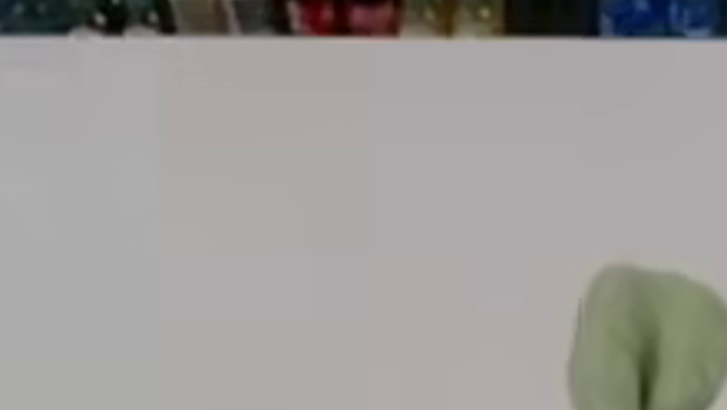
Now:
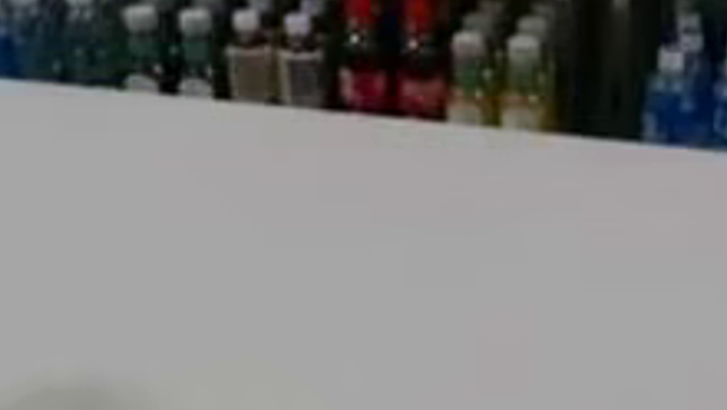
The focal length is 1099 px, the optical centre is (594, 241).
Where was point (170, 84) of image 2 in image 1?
[113, 33]
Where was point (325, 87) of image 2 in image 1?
[273, 23]
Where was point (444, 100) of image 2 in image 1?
[395, 25]
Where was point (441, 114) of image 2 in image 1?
[391, 35]
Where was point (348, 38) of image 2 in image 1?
out of view
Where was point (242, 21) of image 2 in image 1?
out of view
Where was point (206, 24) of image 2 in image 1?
out of view
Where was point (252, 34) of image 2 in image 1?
out of view
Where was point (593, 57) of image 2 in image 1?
out of view
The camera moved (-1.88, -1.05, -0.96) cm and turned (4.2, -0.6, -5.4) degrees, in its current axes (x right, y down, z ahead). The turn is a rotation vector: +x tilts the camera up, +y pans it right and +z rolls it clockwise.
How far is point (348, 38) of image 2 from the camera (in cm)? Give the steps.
Same point in image 1: out of view, so can't triangulate
Depth: about 136.7 cm
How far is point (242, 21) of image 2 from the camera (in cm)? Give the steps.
Same point in image 1: out of view, so can't triangulate
Depth: about 138.3 cm
